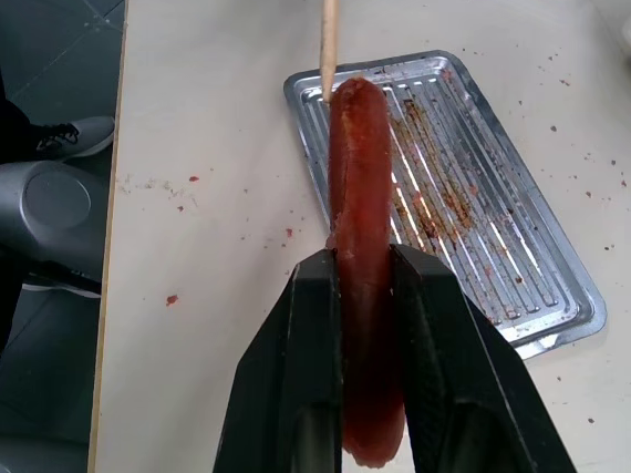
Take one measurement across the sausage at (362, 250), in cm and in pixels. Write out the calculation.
Actual size: about 9.0 cm
Opposite edges: (354, 79), (373, 467)
Size in pixels = sqrt((373 - 354)^2 + (467 - 79)^2) = 388 px
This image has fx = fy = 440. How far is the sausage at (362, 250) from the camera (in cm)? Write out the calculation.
Distance = focal length * actual size / size in pixels = 440 * 9.0 / 388 = 10.2 cm
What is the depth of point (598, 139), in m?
0.316
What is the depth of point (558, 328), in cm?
24.1
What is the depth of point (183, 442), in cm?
21.0
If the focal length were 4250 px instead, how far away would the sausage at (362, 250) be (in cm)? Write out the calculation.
Distance = focal length * actual size / size in pixels = 4250 * 9.0 / 388 = 98.6 cm
